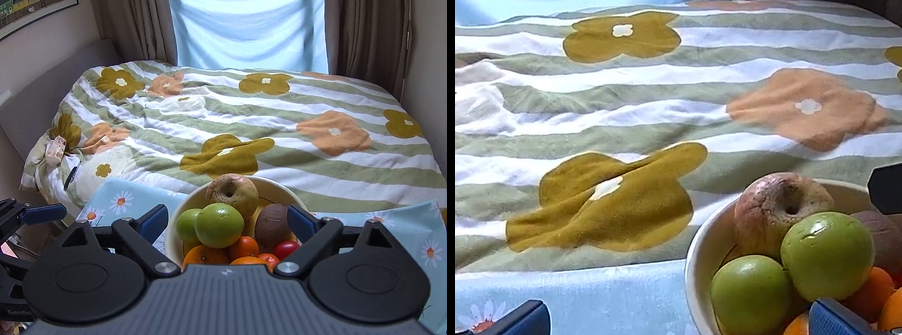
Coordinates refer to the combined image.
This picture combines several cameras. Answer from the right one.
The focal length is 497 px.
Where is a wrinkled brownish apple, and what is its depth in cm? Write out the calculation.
Location: (777, 208)
Opposite edges: (735, 244), (812, 180)
Size in the image = sqrt((812 - 735)**2 + (244 - 180)**2) = 100 px
Actual size ~ 6.9 cm
Distance from the camera = focal length * actual size / size in the image = 497 * 6.9 / 100 = 34.3 cm
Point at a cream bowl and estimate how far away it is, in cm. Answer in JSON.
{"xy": [697, 265], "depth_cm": 32.4}
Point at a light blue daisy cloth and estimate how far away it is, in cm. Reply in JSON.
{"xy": [619, 332], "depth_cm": 32.3}
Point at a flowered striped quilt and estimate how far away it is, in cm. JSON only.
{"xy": [555, 107], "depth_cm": 88.5}
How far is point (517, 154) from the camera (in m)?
0.792
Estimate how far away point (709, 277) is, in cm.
33.0
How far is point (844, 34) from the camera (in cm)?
112.8
